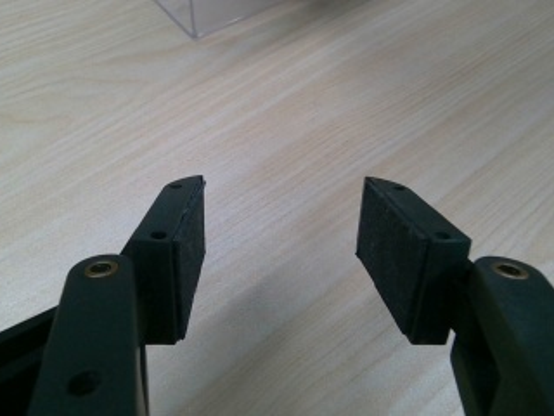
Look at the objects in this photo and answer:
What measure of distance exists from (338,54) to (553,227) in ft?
0.423

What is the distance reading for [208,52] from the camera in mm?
194

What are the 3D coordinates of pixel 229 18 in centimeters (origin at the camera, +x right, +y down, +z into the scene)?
(-2.6, -10.3, 20.3)

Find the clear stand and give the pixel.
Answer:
[212,13]

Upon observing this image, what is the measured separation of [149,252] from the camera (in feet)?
0.246

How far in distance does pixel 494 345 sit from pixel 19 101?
19.9 centimetres

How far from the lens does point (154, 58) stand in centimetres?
18.9

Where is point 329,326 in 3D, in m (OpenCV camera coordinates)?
(0.018, 0.041, 0.132)

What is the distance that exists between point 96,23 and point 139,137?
86mm

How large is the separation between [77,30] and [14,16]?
36 mm

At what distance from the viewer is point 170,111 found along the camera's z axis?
0.172 m

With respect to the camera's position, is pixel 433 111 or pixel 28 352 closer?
pixel 28 352

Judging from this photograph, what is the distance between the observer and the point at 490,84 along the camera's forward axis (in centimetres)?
20.3

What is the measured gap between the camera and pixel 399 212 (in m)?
0.088

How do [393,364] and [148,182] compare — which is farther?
[148,182]

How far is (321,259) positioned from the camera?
14.4 centimetres

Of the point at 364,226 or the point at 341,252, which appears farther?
the point at 341,252

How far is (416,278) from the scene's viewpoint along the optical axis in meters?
0.080
